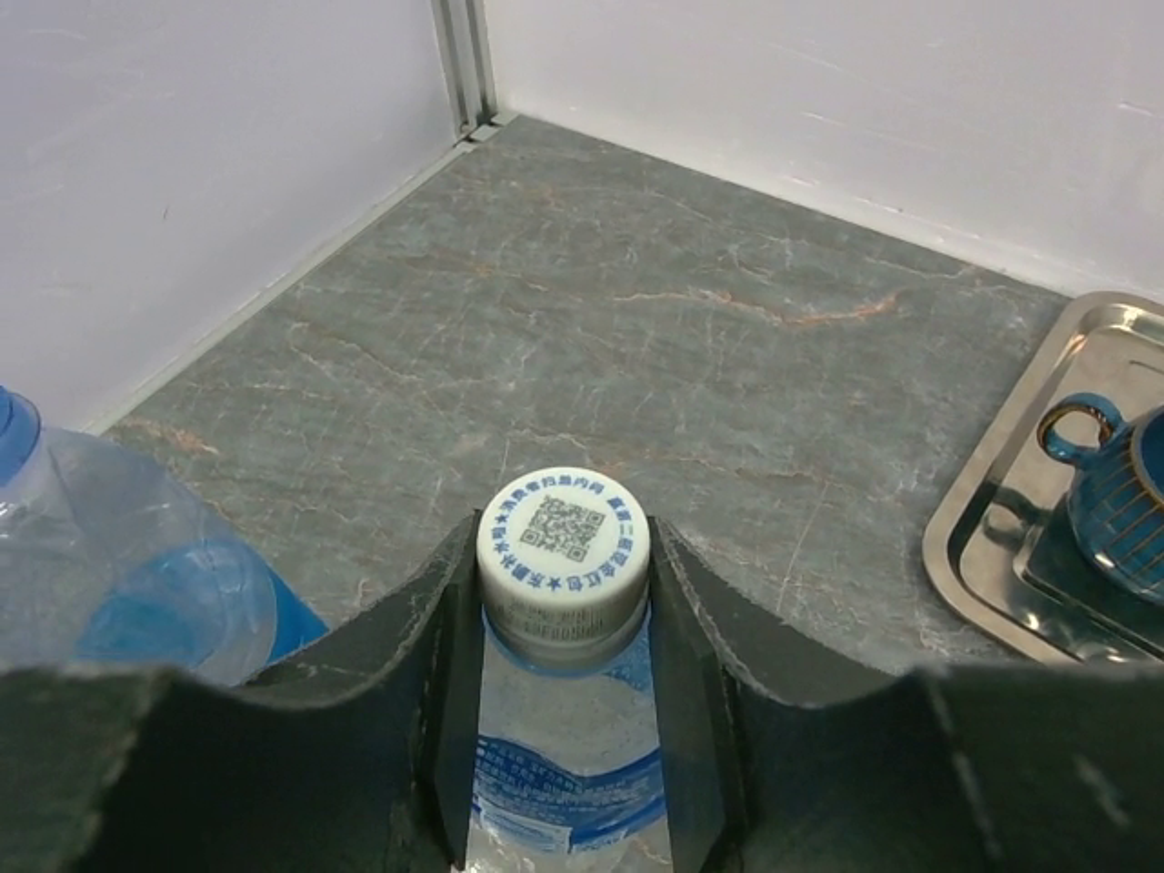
Find the true width of the white cap at 564,537. Answer in a sentence.
Answer: From the image, the width of the white cap at 564,537 is estimated at 2.8 centimeters.
distance camera the white cap at 564,537
Answer in a sentence.
Answer: Looking through the camera, the white cap at 564,537 is about 12.1 centimeters away.
From where this photo was taken, how far away is the blue cap at 26,419? Answer in a sentence.
Answer: Seen from the camera, the blue cap at 26,419 lies at a depth of 14.3 centimeters.
